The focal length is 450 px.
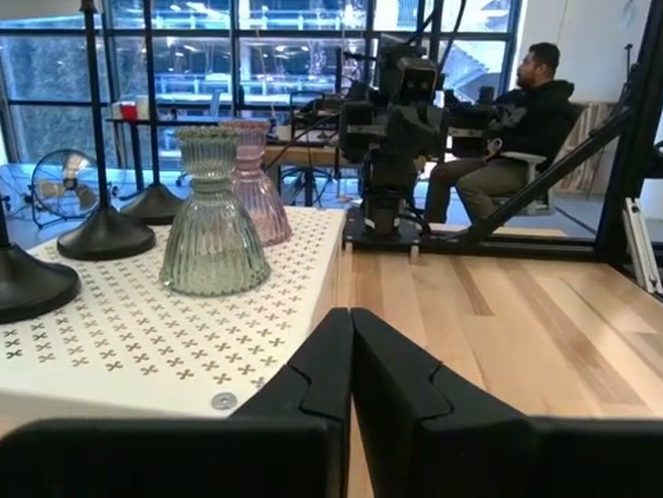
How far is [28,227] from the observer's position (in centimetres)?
328.0

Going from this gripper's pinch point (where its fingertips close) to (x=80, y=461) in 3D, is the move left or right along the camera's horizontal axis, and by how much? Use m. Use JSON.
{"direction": "left", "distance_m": 0.025}

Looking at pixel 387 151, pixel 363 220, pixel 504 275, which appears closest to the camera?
pixel 387 151

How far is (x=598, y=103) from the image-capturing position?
399.1 cm

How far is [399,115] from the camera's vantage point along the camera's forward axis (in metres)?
0.549

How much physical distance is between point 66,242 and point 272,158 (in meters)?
1.762

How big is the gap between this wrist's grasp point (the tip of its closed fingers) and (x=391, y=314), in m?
0.443

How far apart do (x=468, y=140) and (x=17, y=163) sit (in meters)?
5.295

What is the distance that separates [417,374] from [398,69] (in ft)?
1.852

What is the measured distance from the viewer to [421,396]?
6.4 centimetres

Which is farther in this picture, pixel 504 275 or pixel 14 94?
pixel 14 94

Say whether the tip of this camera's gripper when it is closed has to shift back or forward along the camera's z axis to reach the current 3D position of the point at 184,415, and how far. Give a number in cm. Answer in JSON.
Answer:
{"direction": "forward", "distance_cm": 5.2}

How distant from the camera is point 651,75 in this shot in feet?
2.110

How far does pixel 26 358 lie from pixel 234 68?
4.551m

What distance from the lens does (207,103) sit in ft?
14.515

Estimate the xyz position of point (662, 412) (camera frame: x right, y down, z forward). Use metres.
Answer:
(0.280, 0.139, 0.387)

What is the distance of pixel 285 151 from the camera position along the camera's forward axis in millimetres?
2009

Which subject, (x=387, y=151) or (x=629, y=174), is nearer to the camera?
(x=387, y=151)

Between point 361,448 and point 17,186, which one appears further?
point 17,186

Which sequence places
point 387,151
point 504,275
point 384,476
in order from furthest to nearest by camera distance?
point 504,275 > point 387,151 > point 384,476

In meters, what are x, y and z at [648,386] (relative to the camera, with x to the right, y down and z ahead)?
(0.292, 0.127, 0.421)

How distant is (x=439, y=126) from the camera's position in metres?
0.561

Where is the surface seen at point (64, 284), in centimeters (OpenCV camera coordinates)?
(-14.8, 2.0, 24.0)

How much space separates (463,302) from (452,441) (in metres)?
0.561

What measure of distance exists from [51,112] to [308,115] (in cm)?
380.3

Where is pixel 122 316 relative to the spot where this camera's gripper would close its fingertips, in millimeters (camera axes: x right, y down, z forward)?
(-115, 15, 119)

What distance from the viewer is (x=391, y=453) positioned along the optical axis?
0.071 m
